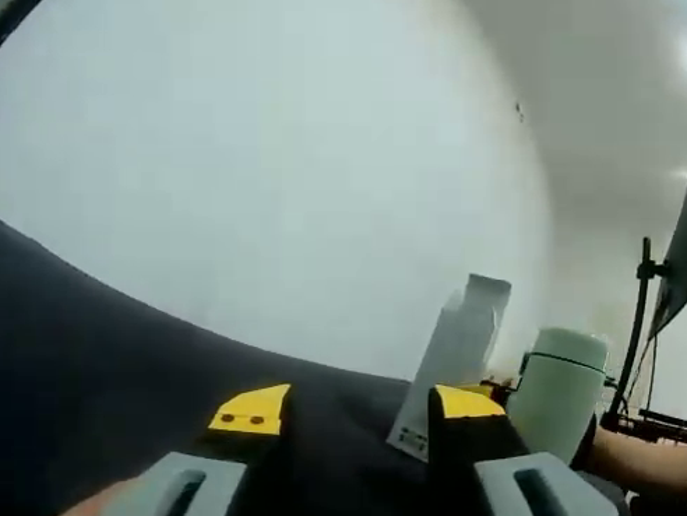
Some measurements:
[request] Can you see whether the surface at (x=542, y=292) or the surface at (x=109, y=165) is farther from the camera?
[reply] The surface at (x=542, y=292)
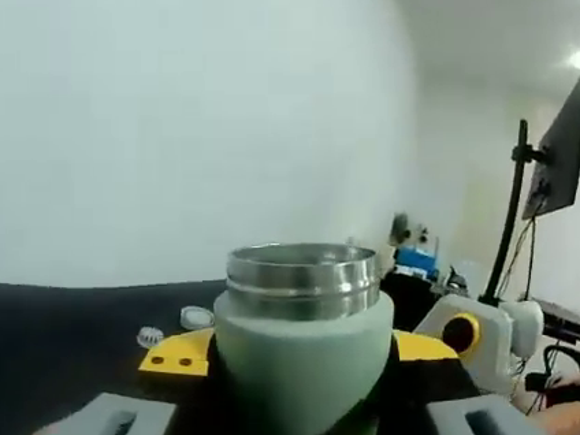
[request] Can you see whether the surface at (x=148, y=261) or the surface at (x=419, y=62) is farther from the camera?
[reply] The surface at (x=419, y=62)
